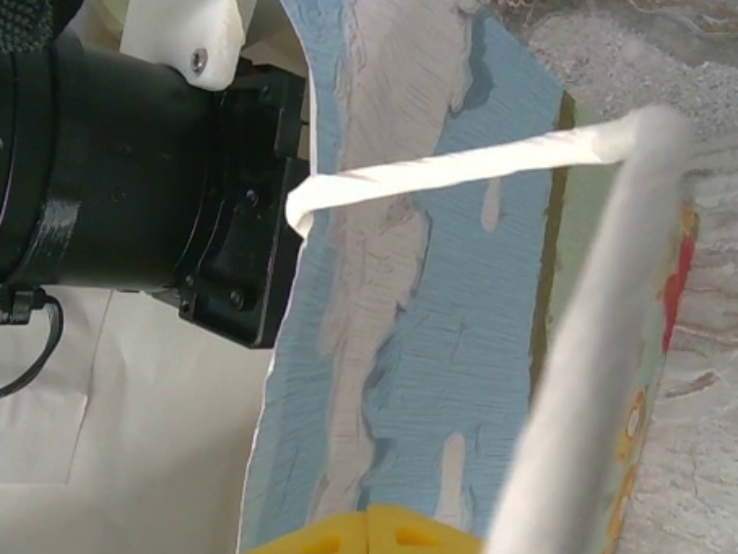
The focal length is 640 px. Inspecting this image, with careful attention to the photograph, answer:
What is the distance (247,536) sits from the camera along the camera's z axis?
3.95 inches

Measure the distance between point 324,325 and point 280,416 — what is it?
0.017 m

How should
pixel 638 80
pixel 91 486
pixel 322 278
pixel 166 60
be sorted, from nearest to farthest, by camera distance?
pixel 322 278 → pixel 166 60 → pixel 91 486 → pixel 638 80

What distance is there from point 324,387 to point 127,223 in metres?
0.058

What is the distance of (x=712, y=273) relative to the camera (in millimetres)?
294

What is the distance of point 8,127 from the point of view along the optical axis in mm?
114

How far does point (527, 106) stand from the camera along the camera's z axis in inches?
6.12

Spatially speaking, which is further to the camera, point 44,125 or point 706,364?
point 706,364

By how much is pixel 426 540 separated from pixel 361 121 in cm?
7.1

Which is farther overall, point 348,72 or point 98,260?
point 98,260

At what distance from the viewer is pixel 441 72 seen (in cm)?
13.3

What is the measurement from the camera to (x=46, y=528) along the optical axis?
7.71 inches

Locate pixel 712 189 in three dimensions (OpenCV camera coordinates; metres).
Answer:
(0.162, -0.041, 0.301)

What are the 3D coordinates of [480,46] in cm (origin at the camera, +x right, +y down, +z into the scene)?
(2.5, -5.1, 14.2)

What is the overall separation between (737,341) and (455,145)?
21.4 cm

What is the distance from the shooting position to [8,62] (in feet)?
0.378

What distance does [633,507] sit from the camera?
0.296 meters

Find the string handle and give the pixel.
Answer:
(569, 447)
